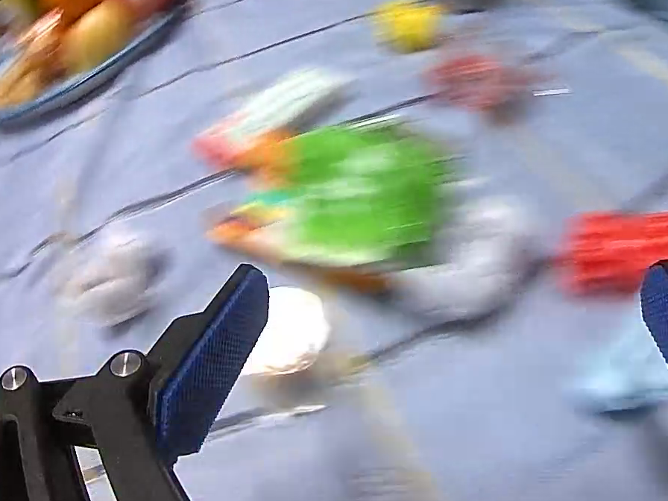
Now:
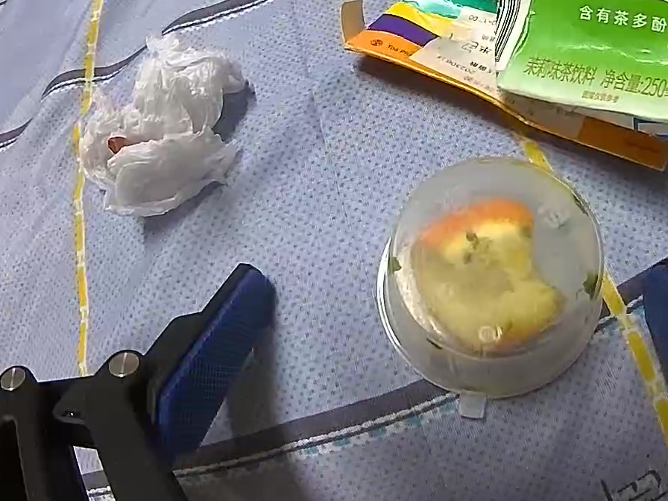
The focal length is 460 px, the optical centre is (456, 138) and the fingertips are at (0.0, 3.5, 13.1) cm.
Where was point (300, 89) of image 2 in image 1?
[194, 255]
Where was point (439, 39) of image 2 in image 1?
[265, 225]
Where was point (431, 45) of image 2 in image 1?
[258, 229]
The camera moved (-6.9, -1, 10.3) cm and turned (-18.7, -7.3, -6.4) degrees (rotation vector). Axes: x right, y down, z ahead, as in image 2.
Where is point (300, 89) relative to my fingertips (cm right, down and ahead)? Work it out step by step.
Match in image 1: (194, 255)
Lens distortion: too large to triangulate
Depth ~ 14.7 cm
Right of the camera ~ -5.2 cm
Down from the camera ~ -1.6 cm
From the fingertips = (right, down, depth) - fingertips = (-5.2, -1.6, 14.7) - (0.0, 3.5, 13.1) = (-5.2, -5.1, 1.6) cm
If I closed now, would that point be between the fingertips? no
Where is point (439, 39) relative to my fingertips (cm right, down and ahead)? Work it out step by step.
Match in image 1: (265, 225)
Lens distortion: too large to triangulate
Depth ~ 14.8 cm
Right of the camera = (x - centre x) * depth / focal length = (439 - 456) * 14.8 / 460 = -0.5 cm
Down from the camera = (y - centre y) * depth / focal length = (39 - 138) * 14.8 / 460 = -3.2 cm
From the fingertips = (right, down, depth) - fingertips = (-0.5, -3.2, 14.8) - (0.0, 3.5, 13.1) = (-0.5, -6.7, 1.7) cm
If I closed now, would that point be between the fingertips? no
